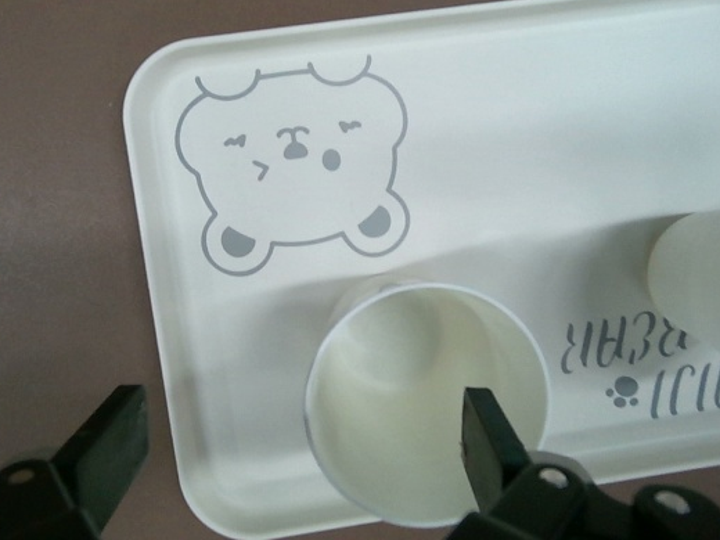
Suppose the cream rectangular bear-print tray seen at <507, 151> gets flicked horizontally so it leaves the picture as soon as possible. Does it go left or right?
right
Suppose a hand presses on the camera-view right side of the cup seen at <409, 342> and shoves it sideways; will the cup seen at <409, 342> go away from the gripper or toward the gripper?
toward the gripper
